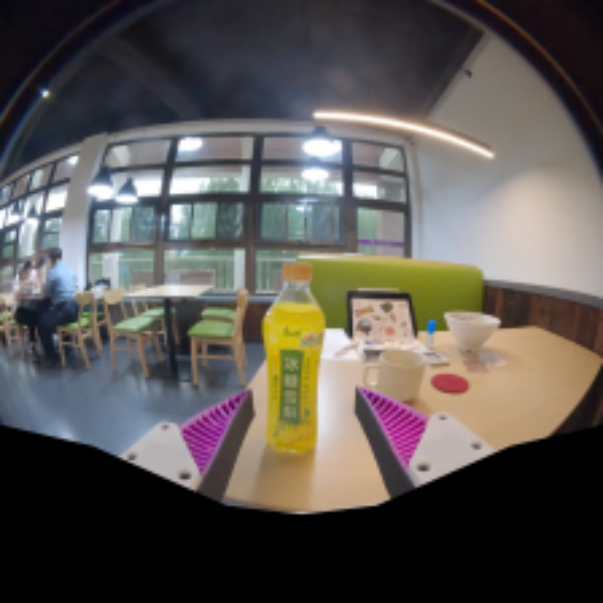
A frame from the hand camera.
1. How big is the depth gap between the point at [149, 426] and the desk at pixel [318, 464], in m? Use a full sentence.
Along the optical axis, the point at [149, 426] is offset behind the desk at pixel [318, 464] by 0.92 m.
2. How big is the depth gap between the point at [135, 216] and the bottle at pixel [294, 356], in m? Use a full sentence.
Along the optical axis, the point at [135, 216] is offset behind the bottle at pixel [294, 356] by 2.55 m.
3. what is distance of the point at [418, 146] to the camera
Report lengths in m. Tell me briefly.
The point at [418, 146] is at a depth of 2.64 m.
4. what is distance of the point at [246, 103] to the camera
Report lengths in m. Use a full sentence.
In camera coordinates, the point at [246, 103] has a depth of 2.34 m.
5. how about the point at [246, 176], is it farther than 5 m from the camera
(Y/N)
N.
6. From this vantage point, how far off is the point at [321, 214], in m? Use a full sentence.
The distance between the lens and the point at [321, 214] is 3.23 m.
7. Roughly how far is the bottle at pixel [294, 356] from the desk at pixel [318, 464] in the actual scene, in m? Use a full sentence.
The real-world distance between the bottle at pixel [294, 356] and the desk at pixel [318, 464] is approximately 0.15 m.
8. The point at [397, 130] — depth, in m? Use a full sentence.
Looking through the camera, the point at [397, 130] is about 2.70 m away.
